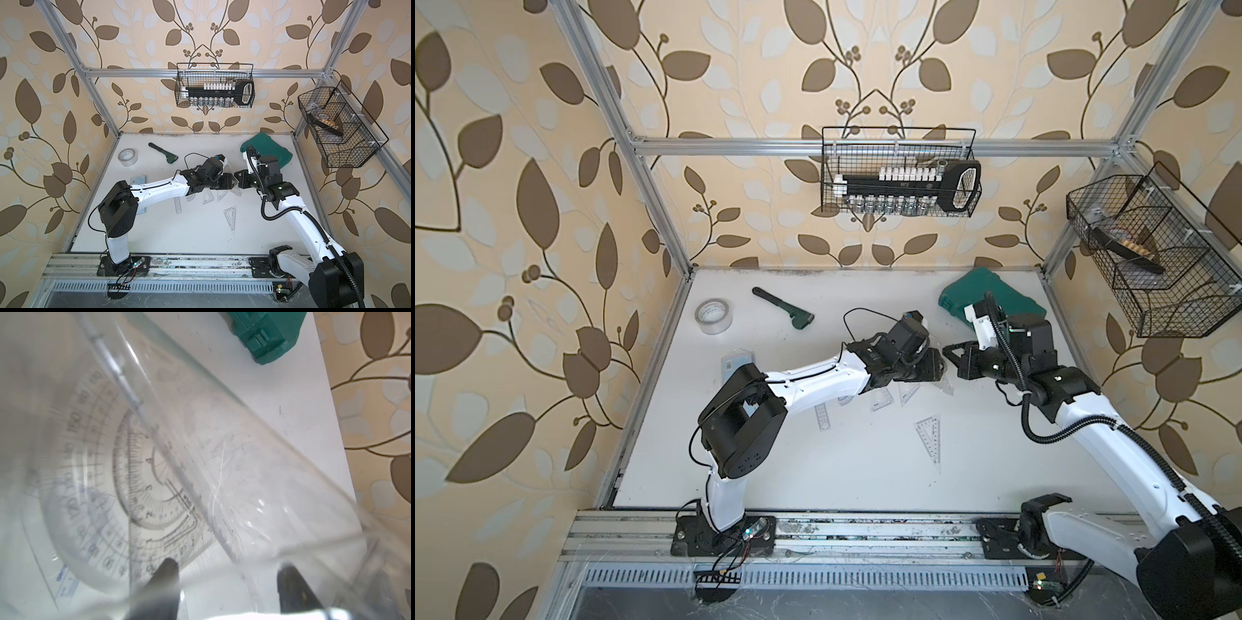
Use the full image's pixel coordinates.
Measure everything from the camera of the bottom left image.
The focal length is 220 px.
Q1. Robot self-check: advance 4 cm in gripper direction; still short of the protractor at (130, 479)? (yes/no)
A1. Yes.

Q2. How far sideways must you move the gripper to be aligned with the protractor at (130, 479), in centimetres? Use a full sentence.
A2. Measured sideways from the fingers, the position of the protractor at (130, 479) is 8.7 cm to the left.

